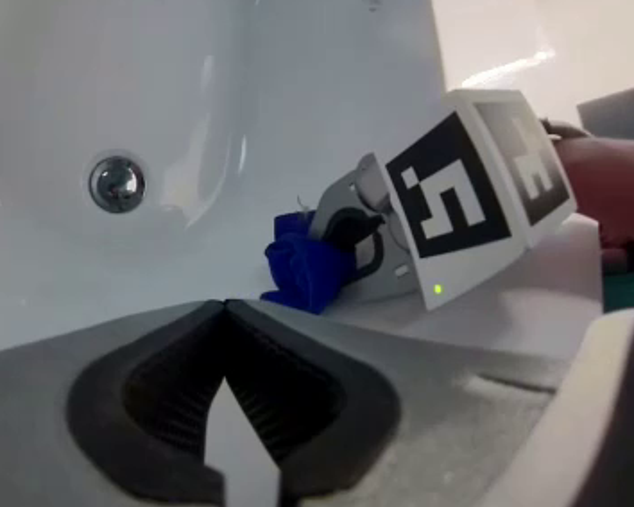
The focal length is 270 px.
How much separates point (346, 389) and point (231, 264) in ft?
0.98

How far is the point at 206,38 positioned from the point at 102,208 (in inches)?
12.27

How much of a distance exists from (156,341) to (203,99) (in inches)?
14.24

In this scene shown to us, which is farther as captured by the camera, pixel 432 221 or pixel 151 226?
pixel 151 226

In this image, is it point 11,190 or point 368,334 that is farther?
point 11,190

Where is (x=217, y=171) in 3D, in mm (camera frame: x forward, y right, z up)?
(342, -134, 111)

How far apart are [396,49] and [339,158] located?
0.17m

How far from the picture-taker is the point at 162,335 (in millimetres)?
75

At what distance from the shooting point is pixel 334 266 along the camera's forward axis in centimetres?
23.4

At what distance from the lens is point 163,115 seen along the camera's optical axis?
0.27m

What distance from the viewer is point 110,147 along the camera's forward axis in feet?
0.75

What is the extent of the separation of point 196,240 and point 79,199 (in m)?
0.15

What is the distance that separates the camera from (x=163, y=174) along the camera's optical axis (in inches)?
11.24

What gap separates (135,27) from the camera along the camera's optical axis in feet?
0.71

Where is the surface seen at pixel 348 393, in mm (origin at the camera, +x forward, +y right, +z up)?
(66, 8, -33)

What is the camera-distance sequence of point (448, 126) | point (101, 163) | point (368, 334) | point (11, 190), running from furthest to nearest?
1. point (101, 163)
2. point (11, 190)
3. point (448, 126)
4. point (368, 334)

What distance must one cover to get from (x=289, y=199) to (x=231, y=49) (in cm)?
27.8

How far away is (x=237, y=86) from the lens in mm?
355

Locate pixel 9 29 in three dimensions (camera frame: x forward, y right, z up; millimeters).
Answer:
(94, -316, 224)

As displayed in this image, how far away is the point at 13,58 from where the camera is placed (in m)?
0.11

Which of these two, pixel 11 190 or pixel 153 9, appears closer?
pixel 11 190

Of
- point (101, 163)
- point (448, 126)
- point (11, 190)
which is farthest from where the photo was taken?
point (101, 163)

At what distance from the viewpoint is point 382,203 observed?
16.2cm
